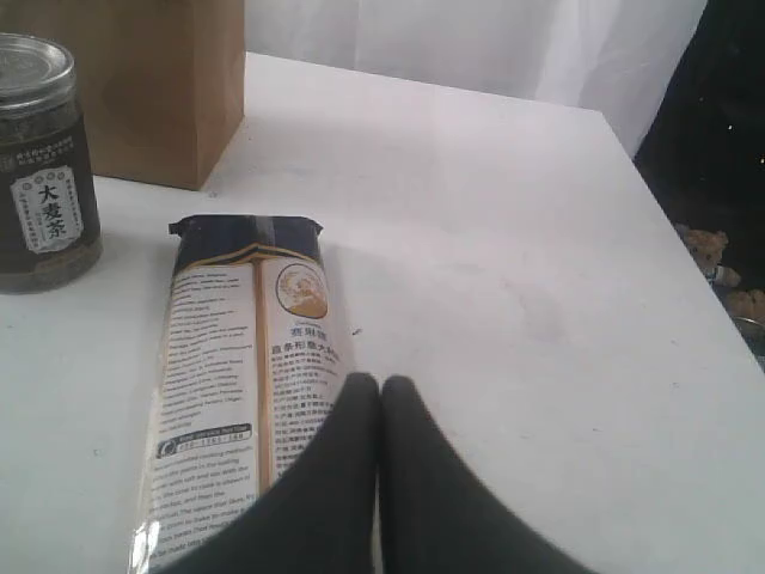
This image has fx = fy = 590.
Prompt: The can: how far in front of the fingers, along the direction the hand points (m)? Round it.
Response: 0.20 m

Prompt: Quick one: lateral offset from the jaws to the noodle packs (m)? Round it.
Response: left 0.06 m

Prompt: Tell me the distance from the viewpoint to the noodle packs. (in m) Round it.
Response: 0.29 m

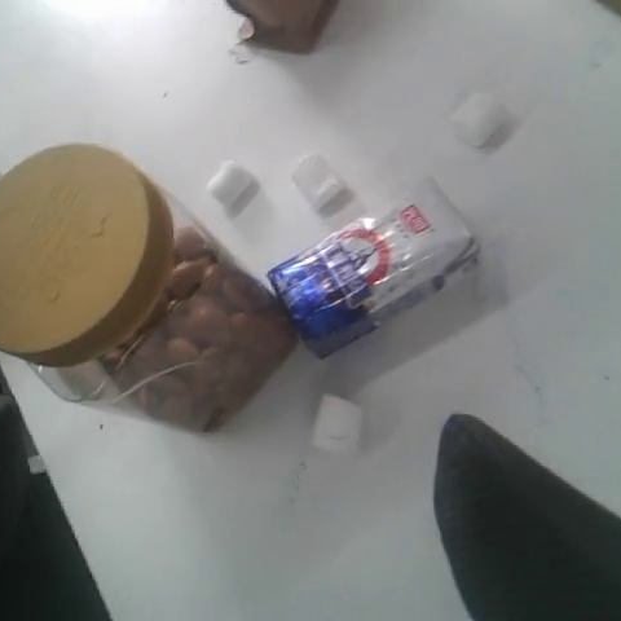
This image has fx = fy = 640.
Prompt: The marshmallow: how far in front of the fingers, along the direction the hand points (m)? Round it.
Response: 0.18 m

Prompt: Quick one: lateral offset from the jaws to the jar (m)? Round it.
Response: left 0.06 m

Prompt: Tell me the distance from the viewpoint to the jar. (in m) Round it.
Response: 0.25 m

